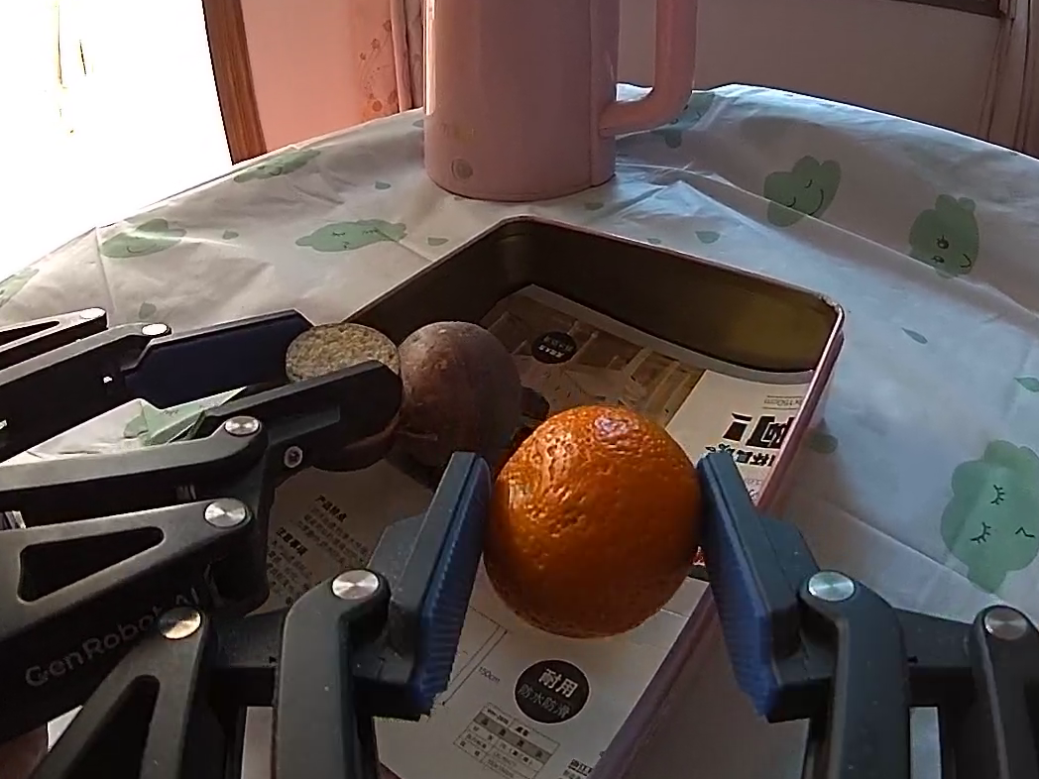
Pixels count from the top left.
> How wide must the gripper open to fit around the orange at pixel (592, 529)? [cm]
3.7 cm
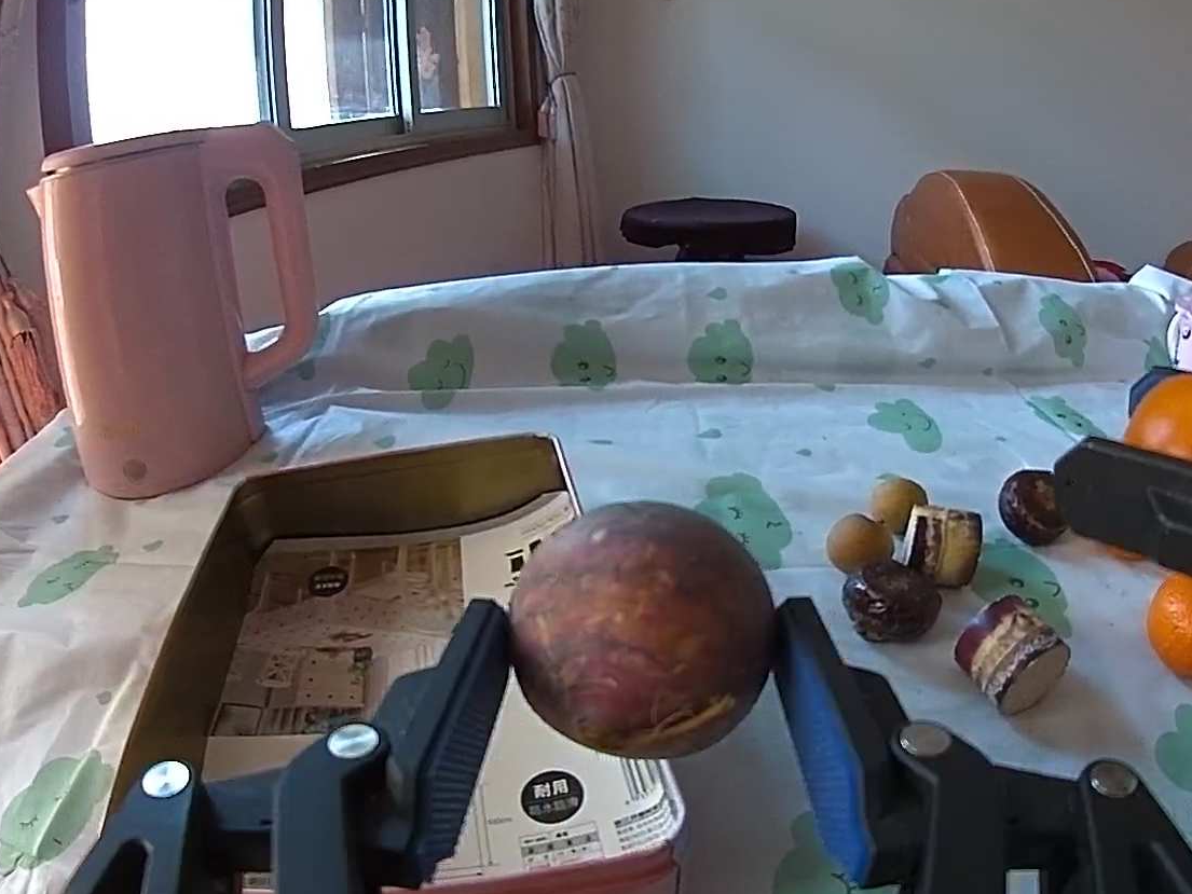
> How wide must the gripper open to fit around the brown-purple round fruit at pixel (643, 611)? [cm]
4.4 cm
